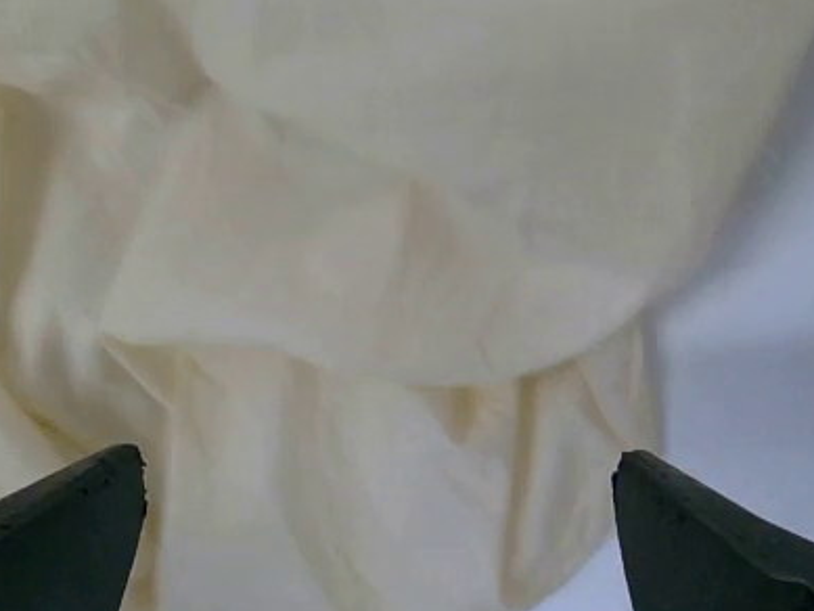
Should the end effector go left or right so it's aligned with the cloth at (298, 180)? left
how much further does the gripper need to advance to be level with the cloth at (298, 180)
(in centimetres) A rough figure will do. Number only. 17
